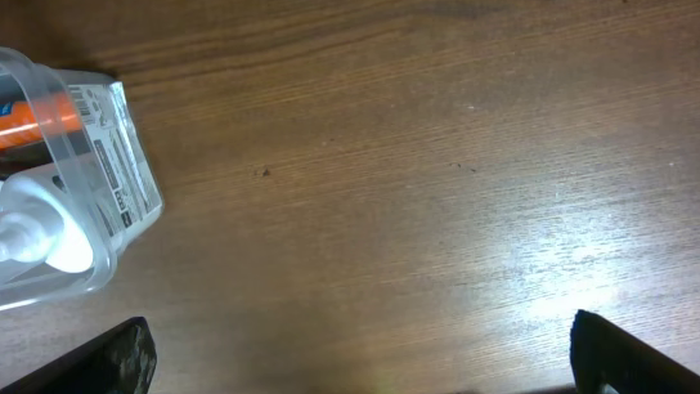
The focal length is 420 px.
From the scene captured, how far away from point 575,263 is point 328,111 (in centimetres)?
22.4

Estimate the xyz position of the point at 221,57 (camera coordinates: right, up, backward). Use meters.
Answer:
(-0.089, 0.098, -0.288)

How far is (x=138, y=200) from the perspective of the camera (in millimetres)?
279

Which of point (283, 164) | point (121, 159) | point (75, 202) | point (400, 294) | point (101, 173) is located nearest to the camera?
point (75, 202)

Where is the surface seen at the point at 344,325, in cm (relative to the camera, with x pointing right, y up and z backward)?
(-0.5, -10.5, -34.6)

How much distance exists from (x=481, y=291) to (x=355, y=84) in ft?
0.62

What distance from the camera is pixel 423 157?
0.31m

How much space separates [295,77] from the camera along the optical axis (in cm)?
29.1

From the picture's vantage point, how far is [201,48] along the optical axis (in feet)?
0.94

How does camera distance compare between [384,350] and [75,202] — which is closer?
[75,202]

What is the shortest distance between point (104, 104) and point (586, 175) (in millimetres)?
340

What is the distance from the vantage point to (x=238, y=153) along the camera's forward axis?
30.7 centimetres

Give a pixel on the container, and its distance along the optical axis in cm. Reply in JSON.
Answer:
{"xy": [107, 178], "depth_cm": 24.9}

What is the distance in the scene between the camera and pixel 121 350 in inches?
3.27

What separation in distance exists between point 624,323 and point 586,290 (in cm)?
4.7

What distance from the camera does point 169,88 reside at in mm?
295

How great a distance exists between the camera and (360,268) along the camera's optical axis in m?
0.33
